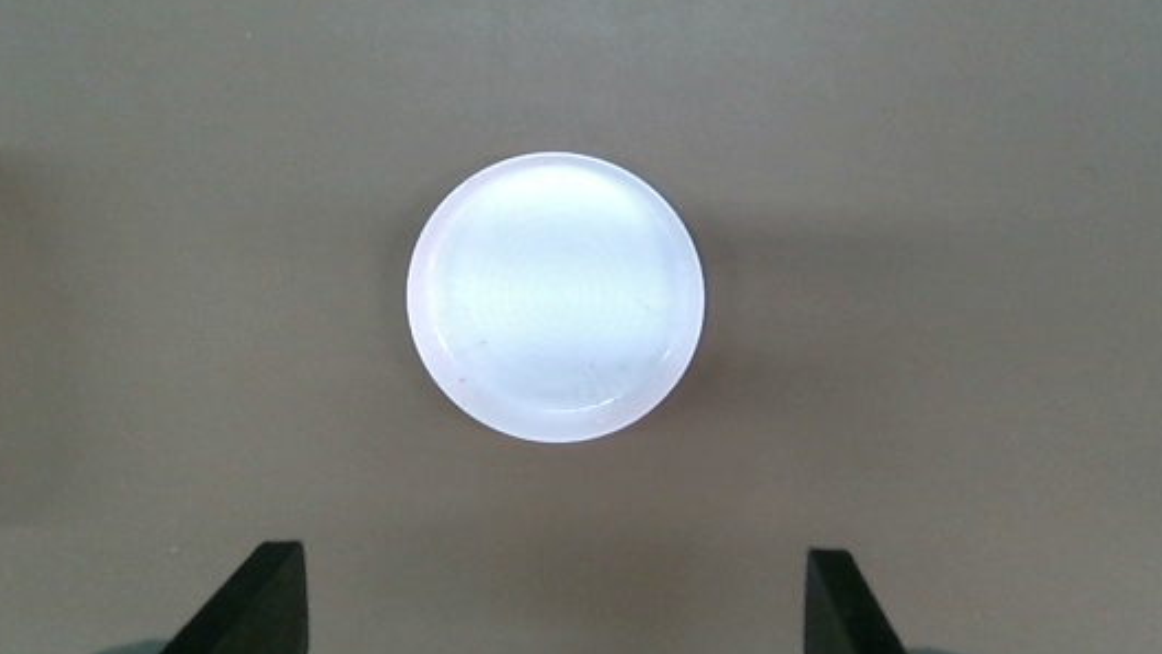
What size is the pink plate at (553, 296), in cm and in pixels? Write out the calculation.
Real size ≈ 18.6 cm
Edges: (424, 231), (689, 364)
Apparent size = √((689 − 424)² + (364 − 231)²) = 297 px
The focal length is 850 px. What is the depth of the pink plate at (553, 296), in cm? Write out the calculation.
Depth = focal length × real size / apparent size = 850 × 18.6 / 297 = 53.2 cm
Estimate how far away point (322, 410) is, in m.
0.563
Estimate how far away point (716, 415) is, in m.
0.563
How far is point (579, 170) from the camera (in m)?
0.526
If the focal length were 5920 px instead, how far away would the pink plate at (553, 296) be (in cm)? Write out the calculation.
Depth = focal length × real size / apparent size = 5920 × 18.6 / 297 = 370.7 cm
